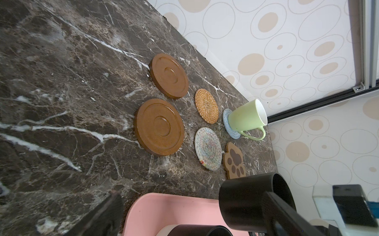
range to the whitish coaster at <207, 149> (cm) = 36.2
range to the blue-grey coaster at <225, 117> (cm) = 47.7
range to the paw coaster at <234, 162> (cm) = 42.9
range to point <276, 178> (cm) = 21.8
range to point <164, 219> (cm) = 23.2
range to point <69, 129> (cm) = 18.9
